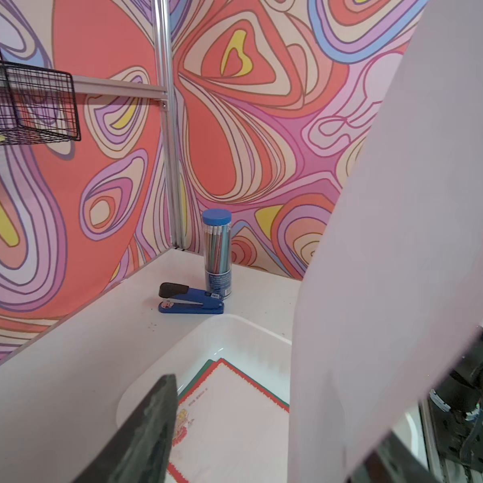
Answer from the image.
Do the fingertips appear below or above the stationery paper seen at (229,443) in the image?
Above

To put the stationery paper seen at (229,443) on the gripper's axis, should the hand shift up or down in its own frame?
Down

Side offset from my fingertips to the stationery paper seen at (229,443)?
3.1cm left

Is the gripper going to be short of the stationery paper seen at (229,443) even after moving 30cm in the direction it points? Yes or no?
No

